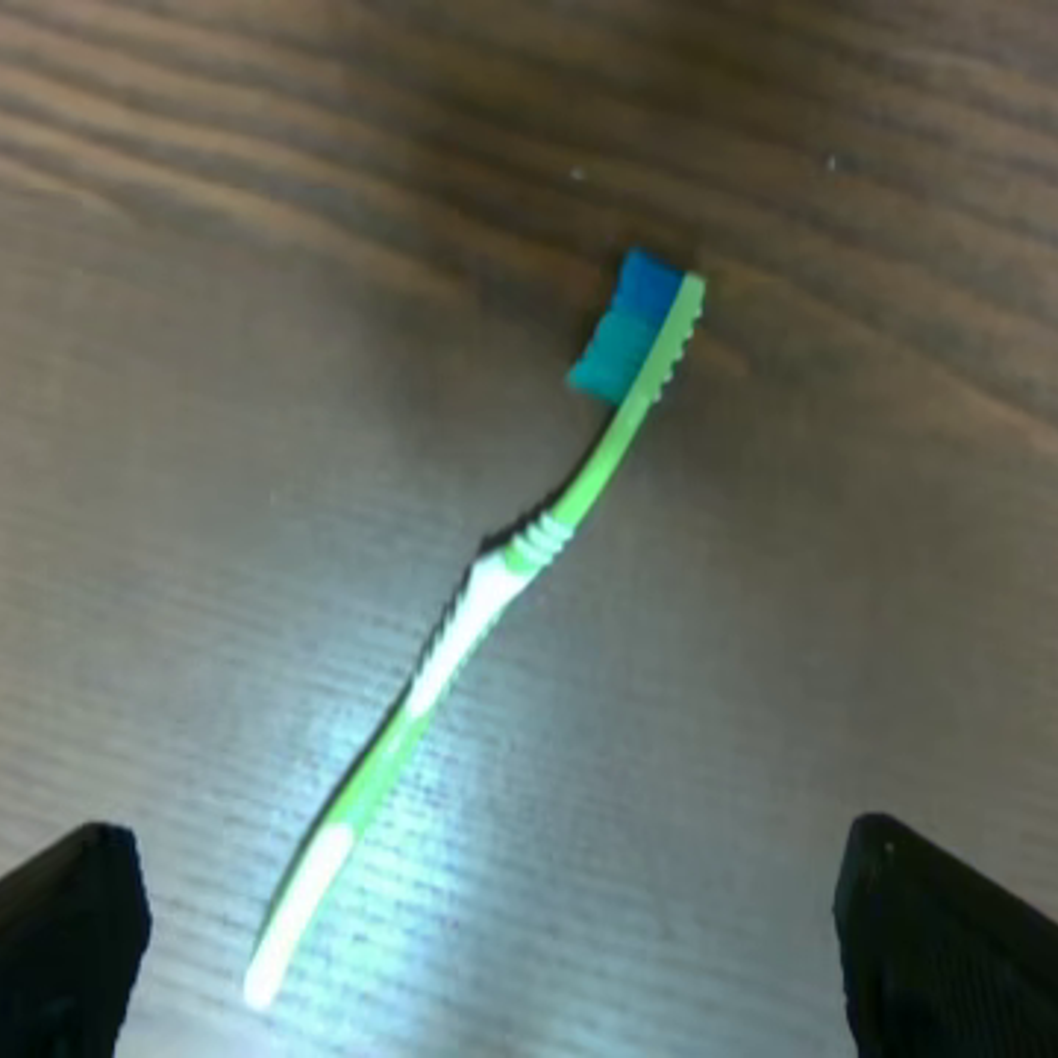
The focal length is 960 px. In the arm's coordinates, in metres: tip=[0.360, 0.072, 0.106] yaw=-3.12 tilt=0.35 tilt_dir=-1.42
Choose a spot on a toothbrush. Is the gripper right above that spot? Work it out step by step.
Toothbrush: pixel (650, 318)
Spot straight below the gripper: (484, 625)
Gap right in the image ≈ 0.033 m
Gap up in the image ≈ 0.066 m
Image right, in the arm's axes = (cos(yaw), sin(yaw)) = (cos(-3.12), sin(-3.12)) = (-1.000, -0.022)
Image up, in the arm's axes = (-sin(yaw), cos(yaw)) = (0.022, -1.000)
Move = gap right × image right + gap up × image up = 0.033 × (-1.000, -0.022) + 0.066 × (0.022, -1.000) = (-0.032, -0.067) m
Goal = tip + move = (0.360, 0.072) + (-0.032, -0.067) = (0.328, 0.005) m
Length of the move = √((-0.032)² + (-0.067)²) = 0.074 m
Lined up (within 0.02 m)? 0.074 ≥ 0.02, so no
